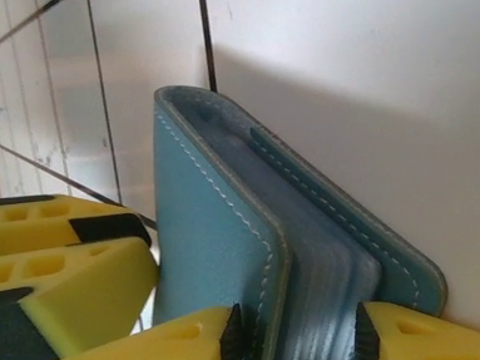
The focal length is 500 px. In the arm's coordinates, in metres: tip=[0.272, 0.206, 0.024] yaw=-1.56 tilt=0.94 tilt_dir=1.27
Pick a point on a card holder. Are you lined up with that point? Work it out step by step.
Card holder: at (260, 233)
Going straight down, the gripper lands at: (300, 331)
Offset right in the picture: about 0.000 m
Offset up in the picture: about 0.022 m
Picture right, in the arm's axes = (cos(yaw), sin(yaw)) = (cos(-1.56), sin(-1.56)) = (0.011, -1.000)
Picture up, in the arm's axes = (-sin(yaw), cos(yaw)) = (1.000, 0.011)
Move = offset right * picture right + offset up * picture up = 0.000 * (0.011, -1.000) + 0.022 * (1.000, 0.011) = (0.022, 0.000) m
Goal = tip + move = (0.272, 0.206) + (0.022, 0.000) = (0.294, 0.206) m
Distance to move = sqrt(0.022^2 + 0.000^2) = 0.022 m
Lined up (within 0.02 m)? 0.022 >= 0.02, so no
